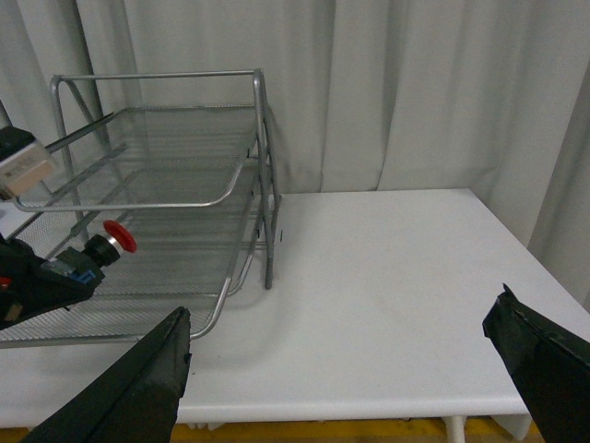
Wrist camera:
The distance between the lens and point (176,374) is 89 millimetres.
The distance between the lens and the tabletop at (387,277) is 519 millimetres.
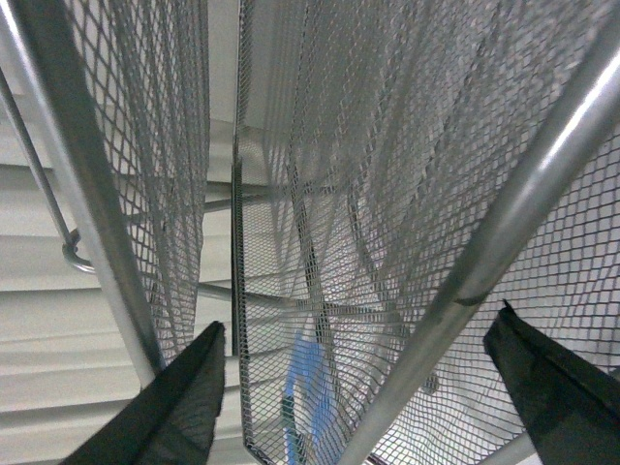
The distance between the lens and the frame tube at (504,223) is 68 millimetres.
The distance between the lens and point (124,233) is 69 millimetres.
